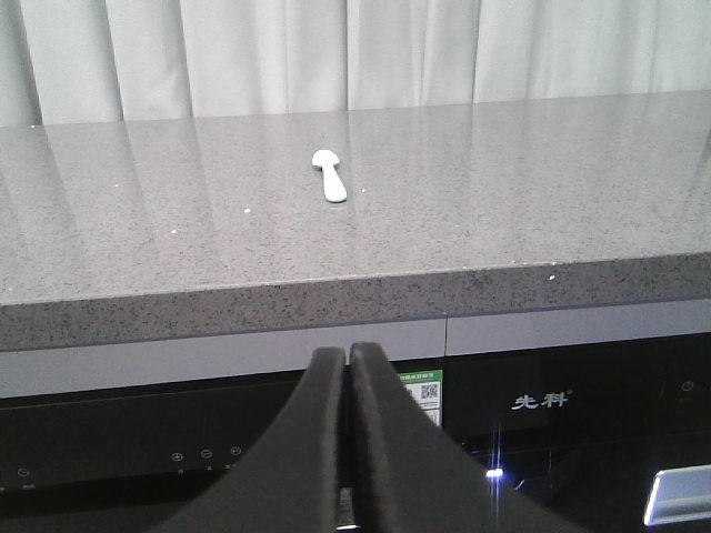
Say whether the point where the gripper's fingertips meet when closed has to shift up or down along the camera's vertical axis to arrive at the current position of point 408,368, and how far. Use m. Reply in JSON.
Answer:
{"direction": "down", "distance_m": 0.074}

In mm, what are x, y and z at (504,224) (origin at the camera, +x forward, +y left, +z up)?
(486, -142, 16)

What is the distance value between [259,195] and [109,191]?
17.3cm

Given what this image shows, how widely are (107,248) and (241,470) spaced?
44.3cm

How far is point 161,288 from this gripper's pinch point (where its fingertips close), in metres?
0.31

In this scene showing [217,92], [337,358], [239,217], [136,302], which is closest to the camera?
[337,358]

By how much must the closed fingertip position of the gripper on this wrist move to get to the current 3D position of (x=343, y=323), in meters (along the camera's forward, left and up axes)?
(0.309, 0.000, -0.033)

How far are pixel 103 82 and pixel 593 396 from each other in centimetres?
87.8

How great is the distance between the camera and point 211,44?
931 mm

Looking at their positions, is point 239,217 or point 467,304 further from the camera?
point 239,217

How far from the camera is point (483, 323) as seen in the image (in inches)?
17.55

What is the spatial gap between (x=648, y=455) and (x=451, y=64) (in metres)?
0.69

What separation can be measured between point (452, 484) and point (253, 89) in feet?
3.19

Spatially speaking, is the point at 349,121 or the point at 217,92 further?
the point at 217,92

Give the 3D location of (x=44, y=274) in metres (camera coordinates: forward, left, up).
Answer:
(0.431, 0.231, -0.024)

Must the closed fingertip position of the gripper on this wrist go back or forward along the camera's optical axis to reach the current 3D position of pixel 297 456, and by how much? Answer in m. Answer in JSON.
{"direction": "back", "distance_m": 0.045}

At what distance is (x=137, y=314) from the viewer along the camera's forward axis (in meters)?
0.41

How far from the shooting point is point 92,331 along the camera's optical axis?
0.41 meters

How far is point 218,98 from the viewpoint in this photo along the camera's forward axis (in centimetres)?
96.9

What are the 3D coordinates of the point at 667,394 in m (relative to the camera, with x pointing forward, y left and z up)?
(0.500, -0.291, -0.136)

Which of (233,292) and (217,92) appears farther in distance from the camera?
(217,92)

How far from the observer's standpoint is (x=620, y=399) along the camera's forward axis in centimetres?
49.7

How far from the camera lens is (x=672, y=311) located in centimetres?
46.1

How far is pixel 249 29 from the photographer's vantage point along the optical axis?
937 mm

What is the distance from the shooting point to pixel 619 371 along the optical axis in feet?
1.59

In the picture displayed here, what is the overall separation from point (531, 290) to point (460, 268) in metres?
0.06

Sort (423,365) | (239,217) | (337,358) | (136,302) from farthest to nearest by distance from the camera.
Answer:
1. (239,217)
2. (423,365)
3. (136,302)
4. (337,358)
